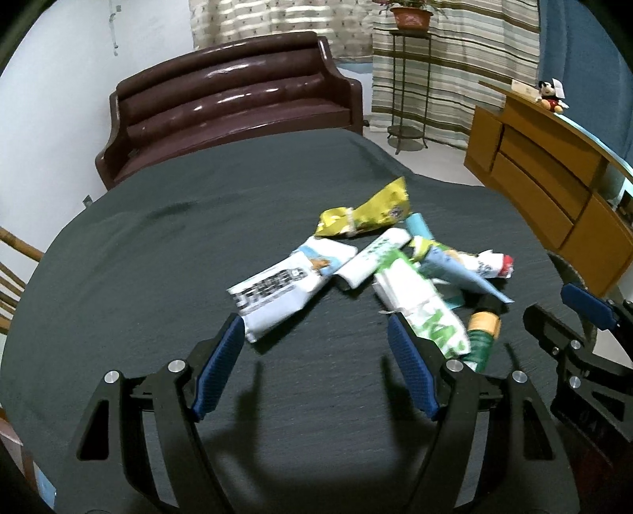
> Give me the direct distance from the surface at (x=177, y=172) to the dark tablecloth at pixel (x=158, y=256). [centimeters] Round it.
25 centimeters
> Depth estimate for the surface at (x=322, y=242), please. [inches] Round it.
That's 8 inches.
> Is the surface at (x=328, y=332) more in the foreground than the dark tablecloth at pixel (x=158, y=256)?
Yes
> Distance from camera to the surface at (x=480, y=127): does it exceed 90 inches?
No
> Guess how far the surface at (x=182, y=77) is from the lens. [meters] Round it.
1.30 meters from the camera.
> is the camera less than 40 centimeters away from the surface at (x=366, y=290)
Yes
